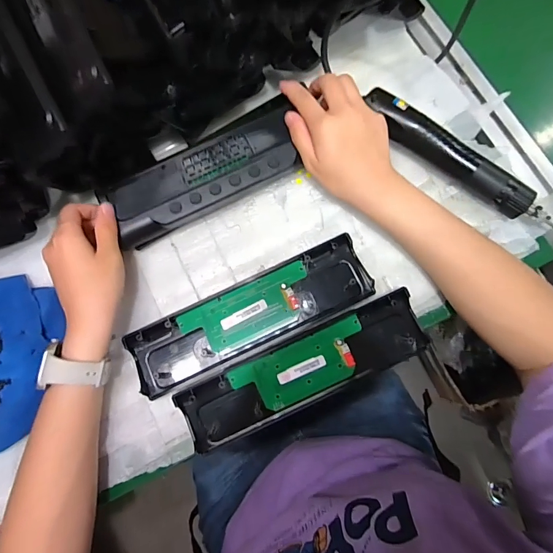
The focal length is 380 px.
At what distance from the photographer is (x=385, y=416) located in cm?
53.8

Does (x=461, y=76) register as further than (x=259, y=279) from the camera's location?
Yes

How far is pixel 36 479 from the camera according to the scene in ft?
1.029

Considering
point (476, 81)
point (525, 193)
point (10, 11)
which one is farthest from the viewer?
point (476, 81)

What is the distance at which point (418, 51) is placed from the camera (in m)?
0.446

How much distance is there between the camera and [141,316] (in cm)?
39.6

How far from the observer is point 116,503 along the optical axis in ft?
3.490

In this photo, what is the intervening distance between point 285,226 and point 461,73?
0.280 meters

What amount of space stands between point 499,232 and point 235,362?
1.001 feet

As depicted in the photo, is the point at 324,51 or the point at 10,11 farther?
the point at 324,51

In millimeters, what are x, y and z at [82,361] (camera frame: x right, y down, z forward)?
(-169, 74, 331)

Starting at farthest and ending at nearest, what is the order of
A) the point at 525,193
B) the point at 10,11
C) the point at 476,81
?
the point at 476,81, the point at 525,193, the point at 10,11

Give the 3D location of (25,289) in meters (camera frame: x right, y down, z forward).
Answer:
(-0.262, 0.014, 0.397)

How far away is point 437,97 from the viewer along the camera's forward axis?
42.1 cm

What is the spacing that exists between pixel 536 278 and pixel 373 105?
0.745 feet

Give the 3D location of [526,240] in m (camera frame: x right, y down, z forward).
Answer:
(0.258, -0.038, 0.391)

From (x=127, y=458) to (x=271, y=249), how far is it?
0.254 metres

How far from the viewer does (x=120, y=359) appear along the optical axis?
391 millimetres

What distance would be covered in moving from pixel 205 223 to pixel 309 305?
144 mm

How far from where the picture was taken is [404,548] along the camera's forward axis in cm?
24.9

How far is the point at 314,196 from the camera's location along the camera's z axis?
0.414 metres

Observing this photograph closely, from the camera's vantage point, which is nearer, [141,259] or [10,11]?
[10,11]

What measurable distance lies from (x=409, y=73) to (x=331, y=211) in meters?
0.181
